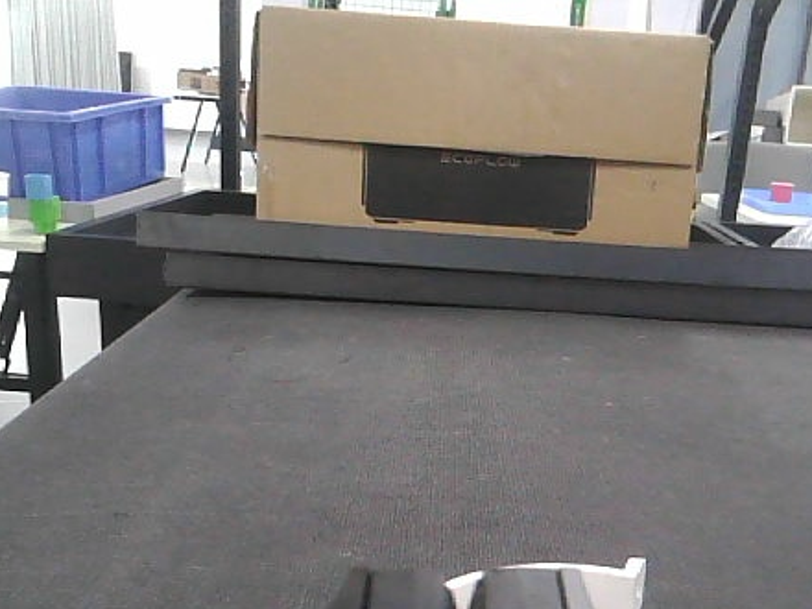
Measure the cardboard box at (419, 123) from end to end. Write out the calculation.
Physical size ~ 46.0 cm
Edge pixels: (258, 113), (698, 142)
Size in pixels = sqrt((698 - 258)**2 + (142 - 113)**2) = 441 px
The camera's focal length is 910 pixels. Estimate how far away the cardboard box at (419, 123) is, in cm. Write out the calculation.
Depth = focal length * physical size / size in pixels = 910 * 46.0 / 441 = 94.9 cm
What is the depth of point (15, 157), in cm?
151.3
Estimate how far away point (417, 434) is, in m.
0.630
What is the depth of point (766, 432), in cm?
67.7
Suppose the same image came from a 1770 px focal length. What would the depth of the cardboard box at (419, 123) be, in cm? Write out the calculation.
Depth = focal length * physical size / size in pixels = 1770 * 46.0 / 441 = 184.6 cm
